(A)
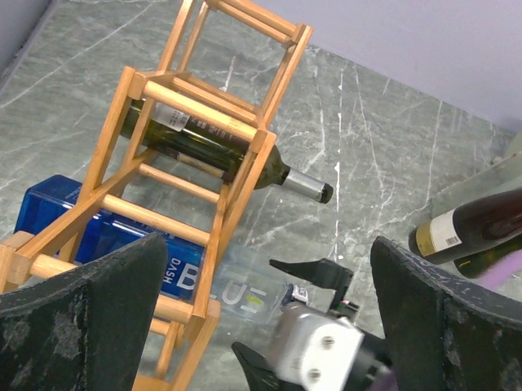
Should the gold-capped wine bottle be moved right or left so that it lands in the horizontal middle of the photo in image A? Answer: left
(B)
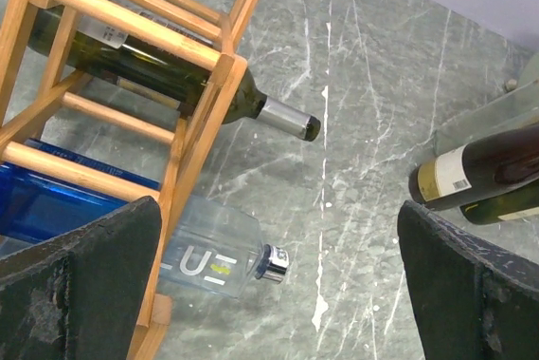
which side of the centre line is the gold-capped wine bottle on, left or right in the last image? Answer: left
